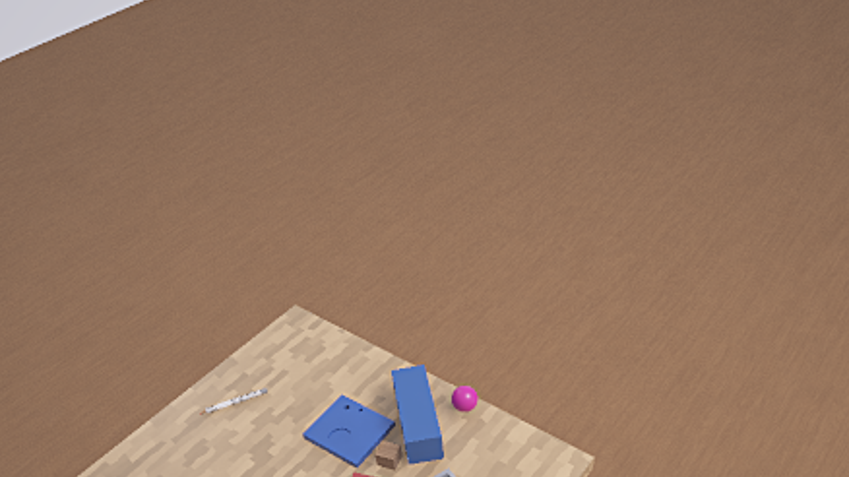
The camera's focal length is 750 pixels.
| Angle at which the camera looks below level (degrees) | 36° |
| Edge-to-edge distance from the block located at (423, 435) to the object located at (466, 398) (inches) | 1.2 in |
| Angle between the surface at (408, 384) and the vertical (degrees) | 90° |
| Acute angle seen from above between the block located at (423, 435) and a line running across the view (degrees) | 80° |
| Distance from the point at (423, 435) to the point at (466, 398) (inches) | 4.3 in |
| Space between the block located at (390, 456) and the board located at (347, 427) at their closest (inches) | 0.6 in |
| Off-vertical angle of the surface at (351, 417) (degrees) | 89° |
